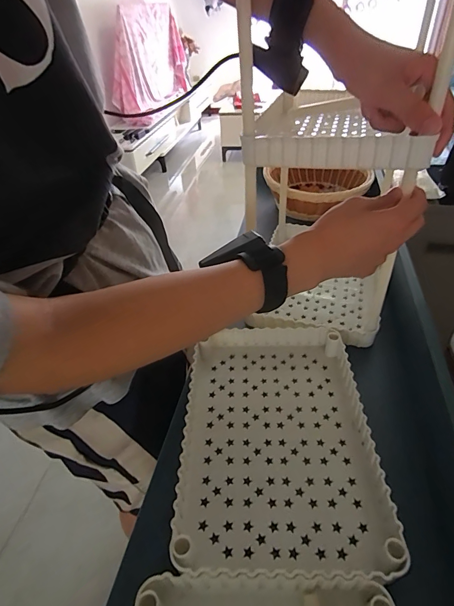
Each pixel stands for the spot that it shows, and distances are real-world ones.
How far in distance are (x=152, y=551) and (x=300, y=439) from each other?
0.610ft

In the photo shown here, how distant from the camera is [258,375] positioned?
19.04 inches

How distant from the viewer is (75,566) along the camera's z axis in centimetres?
102.4

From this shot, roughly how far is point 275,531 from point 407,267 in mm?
383

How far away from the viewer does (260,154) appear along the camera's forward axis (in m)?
0.389

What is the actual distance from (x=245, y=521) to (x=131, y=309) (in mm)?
238

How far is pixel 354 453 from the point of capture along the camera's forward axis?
0.393m

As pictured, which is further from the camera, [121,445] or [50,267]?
[121,445]

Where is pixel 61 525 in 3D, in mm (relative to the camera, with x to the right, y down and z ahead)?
(-525, 705, 1142)

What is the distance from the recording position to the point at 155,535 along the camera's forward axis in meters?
0.343

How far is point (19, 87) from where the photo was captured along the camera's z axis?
0.226 metres

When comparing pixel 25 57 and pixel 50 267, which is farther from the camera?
pixel 50 267

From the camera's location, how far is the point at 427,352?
1.314ft

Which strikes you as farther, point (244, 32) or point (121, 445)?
point (121, 445)

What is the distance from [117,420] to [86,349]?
179mm

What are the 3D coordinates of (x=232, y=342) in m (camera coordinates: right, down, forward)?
(0.008, 0.056, 0.517)

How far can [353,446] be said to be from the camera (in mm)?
399

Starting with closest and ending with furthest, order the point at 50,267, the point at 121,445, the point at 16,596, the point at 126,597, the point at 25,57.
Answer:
the point at 25,57, the point at 50,267, the point at 126,597, the point at 121,445, the point at 16,596

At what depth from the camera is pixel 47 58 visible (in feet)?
0.733

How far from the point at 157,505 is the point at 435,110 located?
464mm

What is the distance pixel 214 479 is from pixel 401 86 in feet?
1.392

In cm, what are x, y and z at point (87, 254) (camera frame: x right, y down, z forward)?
(-12.3, -4.3, 31.7)

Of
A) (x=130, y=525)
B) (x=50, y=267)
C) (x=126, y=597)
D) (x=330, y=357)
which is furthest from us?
(x=130, y=525)
